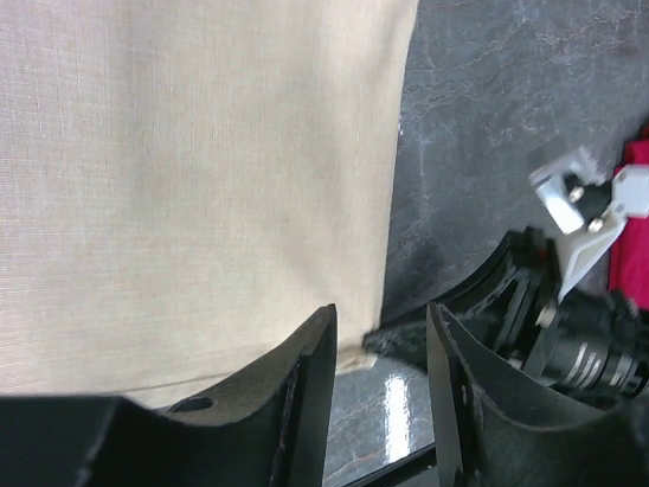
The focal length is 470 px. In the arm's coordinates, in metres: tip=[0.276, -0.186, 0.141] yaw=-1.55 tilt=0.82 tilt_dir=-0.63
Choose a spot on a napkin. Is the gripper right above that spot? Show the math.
Napkin: at (201, 172)
Going straight down, the gripper lands at: (251, 240)
Offset right in the picture ≈ -0.022 m
Offset up in the picture ≈ 0.038 m
Picture right, in the arm's axes = (cos(yaw), sin(yaw)) = (cos(-1.55), sin(-1.55)) = (0.021, -1.000)
Picture up, in the arm's axes = (-sin(yaw), cos(yaw)) = (1.000, 0.021)
Move = offset right × picture right + offset up × picture up = -0.022 × (0.021, -1.000) + 0.038 × (1.000, 0.021) = (0.038, 0.023) m
New position = tip + move = (0.276, -0.186) + (0.038, 0.023) = (0.314, -0.163) m
Distance to move = √(0.038² + 0.023²) = 0.044 m
Lined up (within 0.02 m)? 0.044 ≥ 0.02, so no
